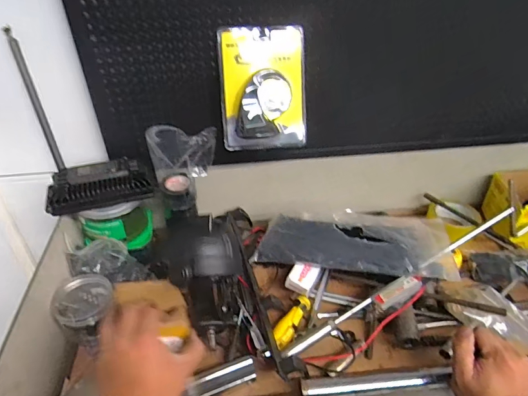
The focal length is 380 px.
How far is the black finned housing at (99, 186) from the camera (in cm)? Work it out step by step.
Endpoints: (46, 195), (150, 175)
Real span ≈ 17.8 cm
Span in pixels = sqrt((150 - 46)^2 + (195 - 175)^2) = 106 px
Distance = focal length * real span / span in pixels = 380 * 17.8 / 106 = 63.8 cm
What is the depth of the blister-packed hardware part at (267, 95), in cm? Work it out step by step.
Endpoints: (259, 26), (259, 149)
Real span ≈ 19.4 cm
Span in pixels = 149 - 26 = 123 px
Distance = focal length * real span / span in pixels = 380 * 19.4 / 123 = 59.9 cm
